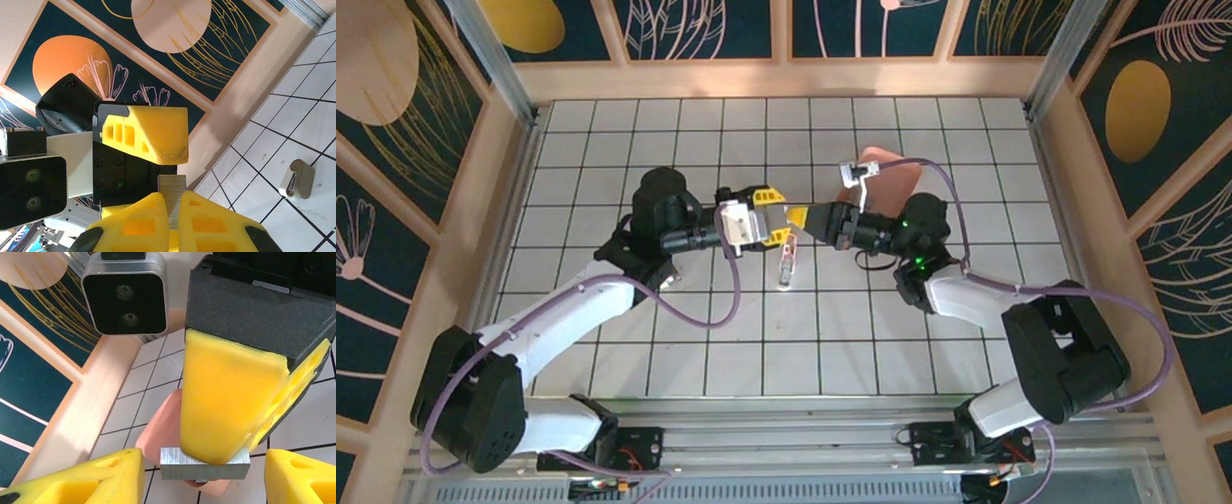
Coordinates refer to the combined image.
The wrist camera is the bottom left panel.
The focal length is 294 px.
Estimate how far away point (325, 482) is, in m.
0.070
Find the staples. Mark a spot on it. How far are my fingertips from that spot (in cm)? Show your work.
Where the fingertips would meet: at (203, 463), depth ≈ 9.4 cm
Staples: at (205, 472), depth ≈ 9.0 cm
Forward = object depth - fingertip depth = 9.0 - 9.4 = -0.4 cm
Right of the fingertips ≈ 0.0 cm
Down from the fingertips ≈ 0.1 cm
Distance = √(forward² + right² + down²) = √((-0.4)² + 0.0² + 0.1²) = 0.4 cm
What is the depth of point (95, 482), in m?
0.070
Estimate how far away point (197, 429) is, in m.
0.088
